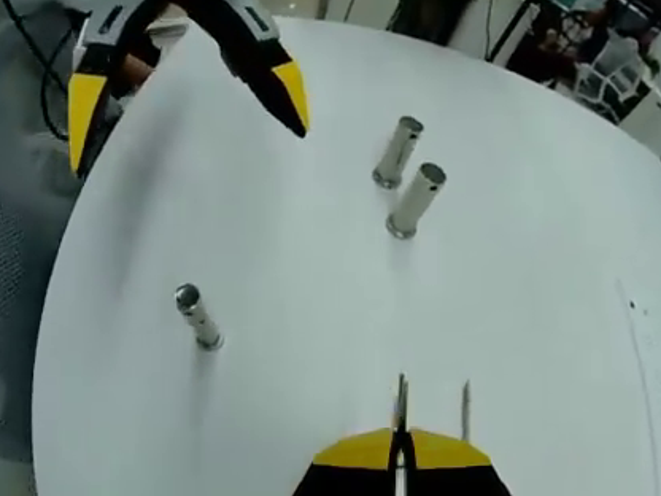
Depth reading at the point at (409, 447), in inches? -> 3.6
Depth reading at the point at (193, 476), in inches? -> 6.1
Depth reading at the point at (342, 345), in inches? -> 8.4
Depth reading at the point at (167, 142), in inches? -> 11.0
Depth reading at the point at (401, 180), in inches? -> 11.4
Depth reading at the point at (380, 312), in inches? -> 9.0
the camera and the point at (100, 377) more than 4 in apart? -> yes
